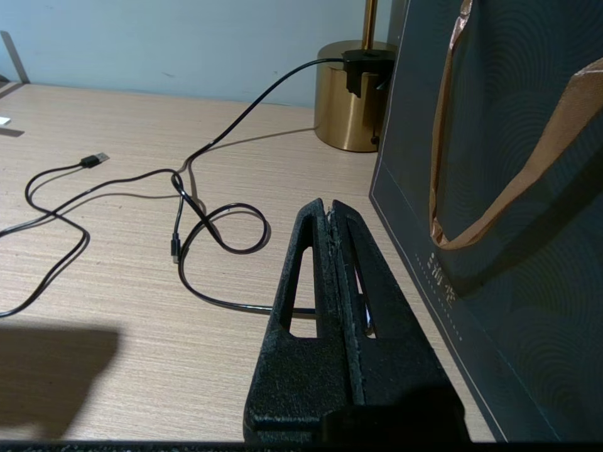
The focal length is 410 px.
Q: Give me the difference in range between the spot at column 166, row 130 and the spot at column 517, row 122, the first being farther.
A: Approx. 0.334 metres.
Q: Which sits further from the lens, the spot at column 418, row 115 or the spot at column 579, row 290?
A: The spot at column 418, row 115.
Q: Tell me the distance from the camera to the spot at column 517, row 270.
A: Approx. 0.247 metres.
